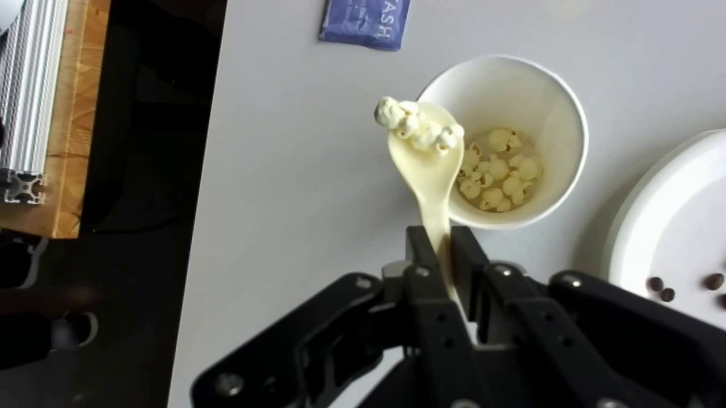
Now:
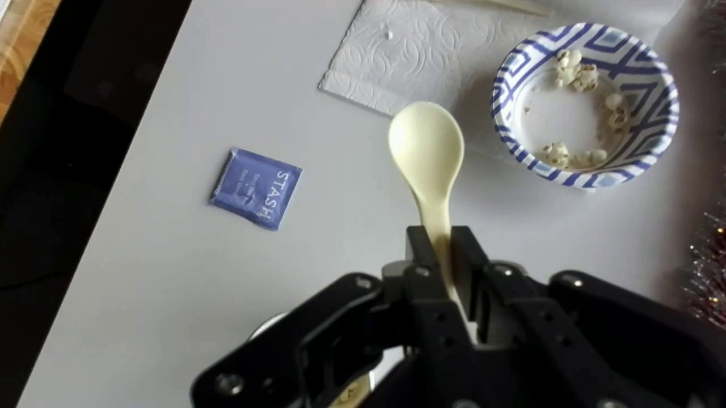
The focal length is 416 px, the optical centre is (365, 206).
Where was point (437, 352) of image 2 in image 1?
on the gripper
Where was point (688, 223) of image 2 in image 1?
out of view
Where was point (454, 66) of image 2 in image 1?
out of view
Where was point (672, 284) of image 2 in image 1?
out of view
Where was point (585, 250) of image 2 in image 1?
out of view
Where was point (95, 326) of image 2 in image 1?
[235, 188]
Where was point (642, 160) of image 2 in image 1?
out of view
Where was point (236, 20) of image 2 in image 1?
out of view
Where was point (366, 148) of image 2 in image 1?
out of view
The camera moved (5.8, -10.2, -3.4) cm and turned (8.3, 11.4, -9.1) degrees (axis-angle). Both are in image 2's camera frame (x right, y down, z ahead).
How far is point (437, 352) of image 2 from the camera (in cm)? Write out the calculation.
Same point in image 1: it moves with the camera, so can't triangulate
Estimated depth ≈ 8.6 cm
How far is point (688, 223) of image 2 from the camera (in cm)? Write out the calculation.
Same point in image 1: out of view, so can't triangulate
Estimated depth ≈ 35.3 cm
